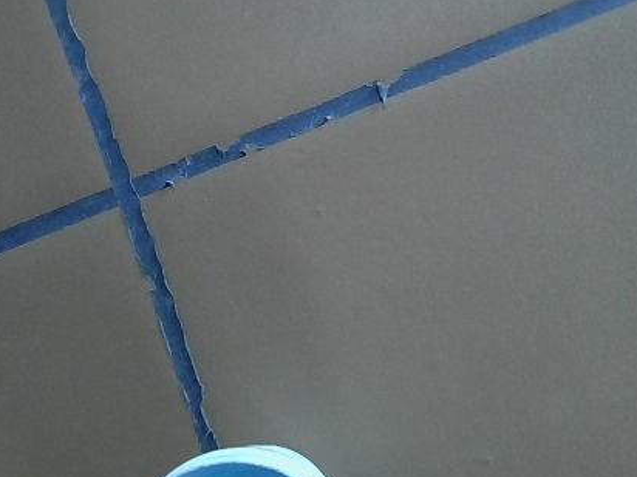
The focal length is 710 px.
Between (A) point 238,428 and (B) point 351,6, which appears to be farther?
(B) point 351,6

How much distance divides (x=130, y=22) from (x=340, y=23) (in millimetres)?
99

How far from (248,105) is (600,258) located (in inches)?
6.58

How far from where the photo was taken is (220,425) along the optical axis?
0.308 meters

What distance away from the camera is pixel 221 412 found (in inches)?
12.16

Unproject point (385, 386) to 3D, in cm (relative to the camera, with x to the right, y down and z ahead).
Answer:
(2.9, 6.4, 30.8)

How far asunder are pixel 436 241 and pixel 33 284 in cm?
18.4

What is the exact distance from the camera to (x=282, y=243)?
318mm

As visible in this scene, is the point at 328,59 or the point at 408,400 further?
the point at 328,59

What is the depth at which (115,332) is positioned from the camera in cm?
31.6

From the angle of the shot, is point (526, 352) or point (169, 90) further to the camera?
point (169, 90)

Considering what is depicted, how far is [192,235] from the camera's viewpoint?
0.320 m

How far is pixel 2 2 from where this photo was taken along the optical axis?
0.338m

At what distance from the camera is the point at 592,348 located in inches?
12.07

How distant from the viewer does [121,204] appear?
323 mm

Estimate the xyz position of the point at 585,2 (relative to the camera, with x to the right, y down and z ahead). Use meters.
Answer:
(0.117, -0.104, 0.326)

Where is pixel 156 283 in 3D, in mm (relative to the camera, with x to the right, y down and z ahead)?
(-73, 20, 318)

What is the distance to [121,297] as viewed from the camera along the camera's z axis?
31.7 cm

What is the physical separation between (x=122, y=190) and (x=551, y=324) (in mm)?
197

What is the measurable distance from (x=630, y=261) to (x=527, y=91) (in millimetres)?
85
